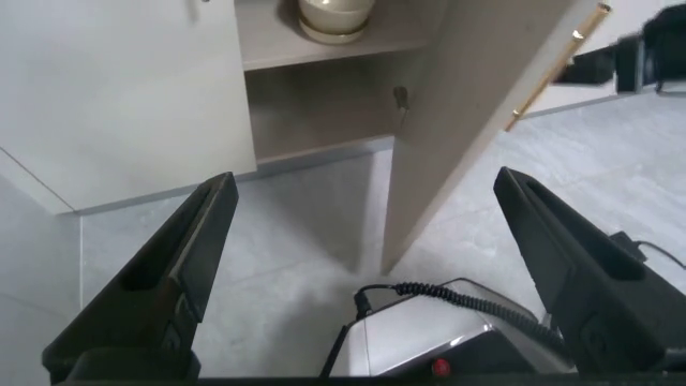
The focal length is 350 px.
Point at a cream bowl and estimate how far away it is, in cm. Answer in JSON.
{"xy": [337, 16], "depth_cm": 59.9}
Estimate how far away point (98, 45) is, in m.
0.48
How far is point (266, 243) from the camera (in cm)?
89.2
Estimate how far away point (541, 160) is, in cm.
117.7
